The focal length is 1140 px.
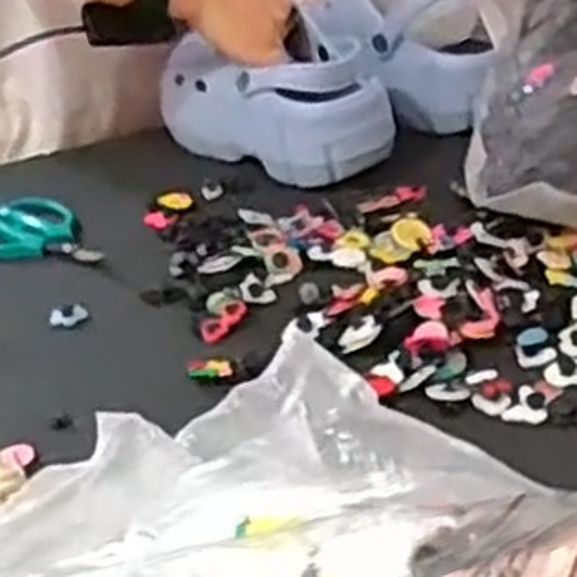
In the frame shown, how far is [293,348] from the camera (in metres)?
0.66

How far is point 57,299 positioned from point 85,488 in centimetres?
30.6

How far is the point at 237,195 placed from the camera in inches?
36.73

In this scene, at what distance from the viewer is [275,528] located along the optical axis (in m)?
0.42

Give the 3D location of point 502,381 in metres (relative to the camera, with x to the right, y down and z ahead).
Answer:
(0.125, 0.054, 0.659)

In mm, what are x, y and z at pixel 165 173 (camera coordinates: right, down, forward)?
(-103, -96, 994)

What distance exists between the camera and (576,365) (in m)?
0.66

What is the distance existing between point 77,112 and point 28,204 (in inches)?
7.99

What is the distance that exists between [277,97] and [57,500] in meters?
0.48

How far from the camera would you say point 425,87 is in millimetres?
982

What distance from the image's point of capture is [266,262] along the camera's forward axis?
81.3 centimetres

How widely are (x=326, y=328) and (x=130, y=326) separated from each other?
0.14 metres

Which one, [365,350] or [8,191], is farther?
[8,191]

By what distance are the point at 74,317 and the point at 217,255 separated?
0.363ft

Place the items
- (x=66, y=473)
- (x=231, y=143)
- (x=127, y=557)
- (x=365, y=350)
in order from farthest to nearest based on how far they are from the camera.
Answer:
(x=231, y=143), (x=365, y=350), (x=66, y=473), (x=127, y=557)

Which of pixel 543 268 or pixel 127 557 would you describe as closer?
pixel 127 557

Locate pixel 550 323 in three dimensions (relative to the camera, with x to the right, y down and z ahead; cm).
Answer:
(16.5, 2.2, 71.4)

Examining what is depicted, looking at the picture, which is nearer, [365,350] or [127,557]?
[127,557]

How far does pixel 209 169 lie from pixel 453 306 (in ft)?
1.09

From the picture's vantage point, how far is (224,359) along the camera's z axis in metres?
0.70

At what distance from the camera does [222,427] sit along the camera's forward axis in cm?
61.0

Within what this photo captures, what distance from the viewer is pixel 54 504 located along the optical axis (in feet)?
1.71

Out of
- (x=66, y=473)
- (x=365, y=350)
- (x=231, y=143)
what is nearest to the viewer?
(x=66, y=473)
